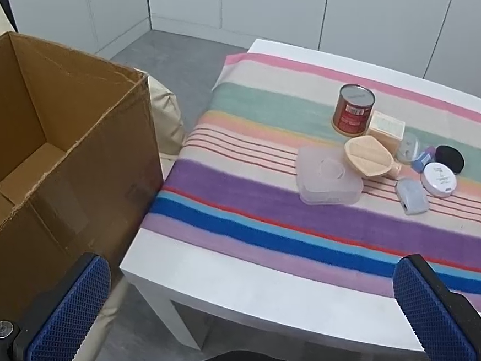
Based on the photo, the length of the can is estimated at 78 millimeters.
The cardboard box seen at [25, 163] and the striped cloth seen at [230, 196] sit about 357 millimeters from each other.
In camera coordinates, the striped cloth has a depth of 423 millimeters.
